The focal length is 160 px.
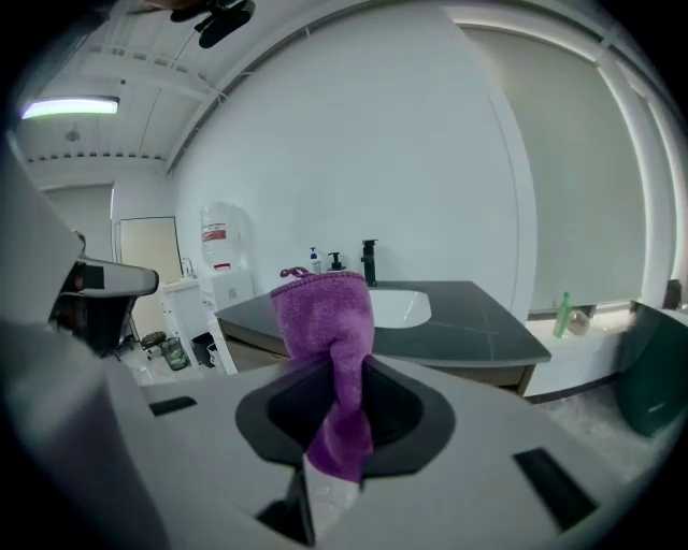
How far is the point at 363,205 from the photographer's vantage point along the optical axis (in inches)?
26.43

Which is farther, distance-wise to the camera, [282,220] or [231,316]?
[282,220]

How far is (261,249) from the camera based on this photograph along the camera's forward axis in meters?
0.977

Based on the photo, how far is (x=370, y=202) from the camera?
0.658 m

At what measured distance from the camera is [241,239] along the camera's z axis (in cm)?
104.1

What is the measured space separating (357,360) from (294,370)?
38 millimetres

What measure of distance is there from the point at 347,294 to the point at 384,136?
78.8 centimetres

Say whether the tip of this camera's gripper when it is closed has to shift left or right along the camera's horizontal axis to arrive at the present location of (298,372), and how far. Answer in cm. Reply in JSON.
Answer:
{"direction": "left", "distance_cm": 1.8}

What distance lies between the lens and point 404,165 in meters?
0.570

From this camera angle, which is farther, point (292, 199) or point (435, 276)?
point (292, 199)

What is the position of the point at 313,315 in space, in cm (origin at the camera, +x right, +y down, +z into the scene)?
(-2.1, 2.6, 10.2)

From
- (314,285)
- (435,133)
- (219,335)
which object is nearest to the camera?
(314,285)

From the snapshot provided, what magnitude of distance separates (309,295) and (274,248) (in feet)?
3.064

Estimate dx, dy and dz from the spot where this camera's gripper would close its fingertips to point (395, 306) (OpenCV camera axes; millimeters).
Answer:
(171, 55, 420)

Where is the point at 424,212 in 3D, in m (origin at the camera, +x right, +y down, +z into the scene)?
(0.308, -0.248, 0.584)

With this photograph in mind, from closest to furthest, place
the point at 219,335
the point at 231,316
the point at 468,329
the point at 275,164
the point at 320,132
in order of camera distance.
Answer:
the point at 468,329
the point at 231,316
the point at 320,132
the point at 275,164
the point at 219,335

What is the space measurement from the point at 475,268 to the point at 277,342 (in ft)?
2.362

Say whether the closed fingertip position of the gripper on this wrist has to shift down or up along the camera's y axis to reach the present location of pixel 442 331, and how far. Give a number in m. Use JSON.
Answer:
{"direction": "down", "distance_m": 0.052}

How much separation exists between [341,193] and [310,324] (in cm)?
72.1

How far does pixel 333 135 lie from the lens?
65.0cm

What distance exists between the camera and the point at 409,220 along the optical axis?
612mm

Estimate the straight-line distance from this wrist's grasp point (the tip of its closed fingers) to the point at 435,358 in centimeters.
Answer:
17.8

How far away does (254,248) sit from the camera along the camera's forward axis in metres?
1.010

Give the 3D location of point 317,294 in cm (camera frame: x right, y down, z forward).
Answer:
(-1.8, 1.3, 10.3)

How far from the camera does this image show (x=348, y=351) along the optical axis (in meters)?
0.094

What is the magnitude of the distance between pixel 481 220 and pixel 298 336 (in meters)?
0.725

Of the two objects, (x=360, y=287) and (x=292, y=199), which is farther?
(x=292, y=199)
